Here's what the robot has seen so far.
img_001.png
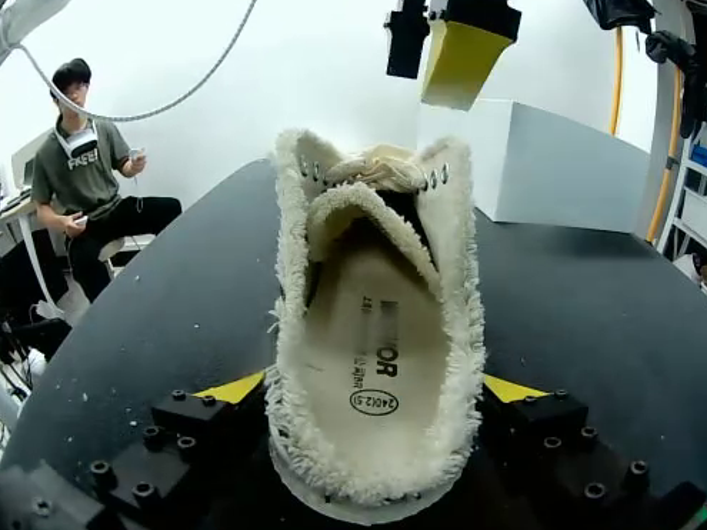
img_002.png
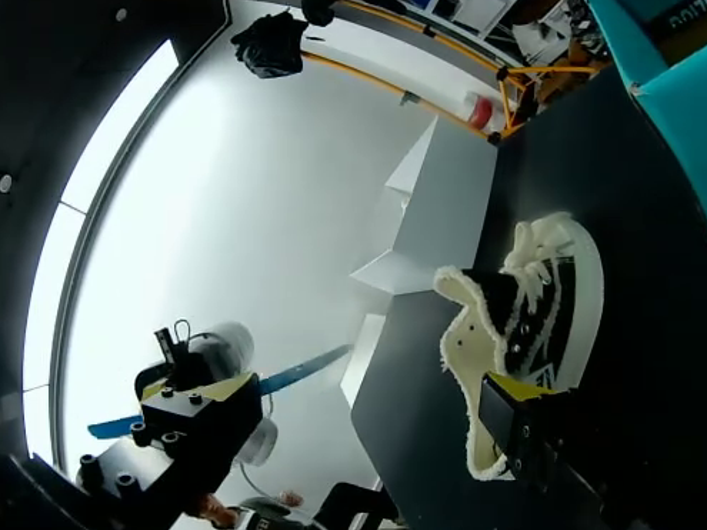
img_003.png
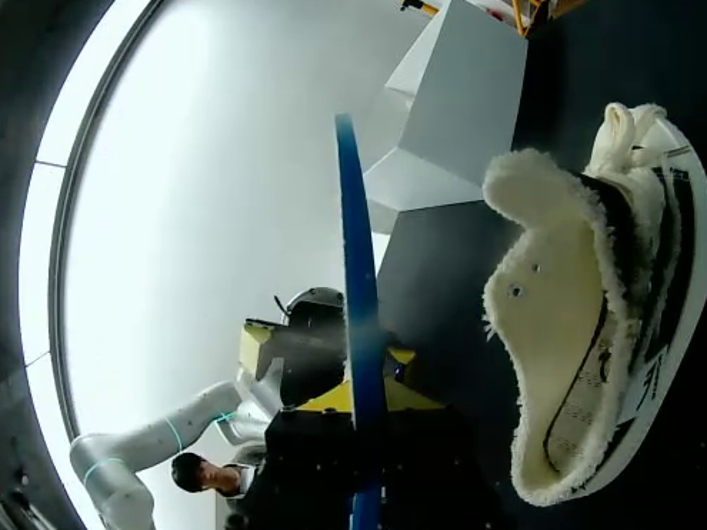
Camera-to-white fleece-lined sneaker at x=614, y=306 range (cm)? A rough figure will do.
7
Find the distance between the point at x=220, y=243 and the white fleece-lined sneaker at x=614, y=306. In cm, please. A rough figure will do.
161
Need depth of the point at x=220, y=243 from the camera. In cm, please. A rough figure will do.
147
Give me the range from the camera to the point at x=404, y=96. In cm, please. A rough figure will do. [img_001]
130
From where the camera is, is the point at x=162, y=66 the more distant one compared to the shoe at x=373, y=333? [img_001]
Yes
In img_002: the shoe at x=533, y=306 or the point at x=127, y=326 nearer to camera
shoe at x=533, y=306
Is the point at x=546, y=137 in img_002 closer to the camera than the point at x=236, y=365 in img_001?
No
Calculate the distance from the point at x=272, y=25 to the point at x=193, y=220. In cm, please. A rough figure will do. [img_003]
122
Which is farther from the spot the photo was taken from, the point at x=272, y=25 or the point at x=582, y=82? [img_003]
point at x=272, y=25
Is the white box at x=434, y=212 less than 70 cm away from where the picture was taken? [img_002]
Yes
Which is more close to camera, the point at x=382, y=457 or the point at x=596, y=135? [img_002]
point at x=596, y=135
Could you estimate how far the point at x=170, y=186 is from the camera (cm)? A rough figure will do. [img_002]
160
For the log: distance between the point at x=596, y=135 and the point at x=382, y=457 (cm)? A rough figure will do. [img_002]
62
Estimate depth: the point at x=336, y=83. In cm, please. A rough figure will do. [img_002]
180
